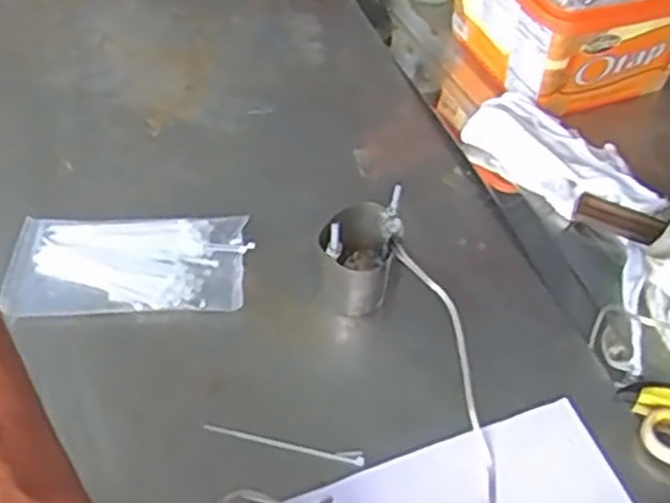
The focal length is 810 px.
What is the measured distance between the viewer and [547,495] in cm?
48.8

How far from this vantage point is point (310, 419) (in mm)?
516

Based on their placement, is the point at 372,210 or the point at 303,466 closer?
the point at 303,466

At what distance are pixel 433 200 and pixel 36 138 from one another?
1.107 ft

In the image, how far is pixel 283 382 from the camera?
534 mm

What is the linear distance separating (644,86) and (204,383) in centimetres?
49.1

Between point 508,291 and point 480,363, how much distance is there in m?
0.073

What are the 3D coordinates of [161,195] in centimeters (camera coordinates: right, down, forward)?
(-13.6, -4.4, 64.3)

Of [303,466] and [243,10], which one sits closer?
[303,466]

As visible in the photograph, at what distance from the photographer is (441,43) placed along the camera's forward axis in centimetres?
80.7

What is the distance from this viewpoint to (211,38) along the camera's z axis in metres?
0.808

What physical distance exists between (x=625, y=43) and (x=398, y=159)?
217mm

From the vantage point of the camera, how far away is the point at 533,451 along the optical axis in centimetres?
50.8

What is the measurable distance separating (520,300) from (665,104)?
11.77 inches

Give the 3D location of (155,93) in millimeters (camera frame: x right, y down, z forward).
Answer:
(-162, -143, 731)

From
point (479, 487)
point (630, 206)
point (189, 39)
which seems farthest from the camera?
point (189, 39)

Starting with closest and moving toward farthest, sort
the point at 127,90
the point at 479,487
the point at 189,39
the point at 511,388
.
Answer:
the point at 479,487 → the point at 511,388 → the point at 127,90 → the point at 189,39

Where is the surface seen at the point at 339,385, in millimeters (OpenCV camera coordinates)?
(4, 87, 534)

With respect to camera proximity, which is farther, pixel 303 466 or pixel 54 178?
pixel 54 178

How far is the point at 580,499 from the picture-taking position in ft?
1.586

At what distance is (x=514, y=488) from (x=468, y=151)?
29.8cm

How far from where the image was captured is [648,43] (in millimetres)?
681

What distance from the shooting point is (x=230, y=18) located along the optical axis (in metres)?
0.830
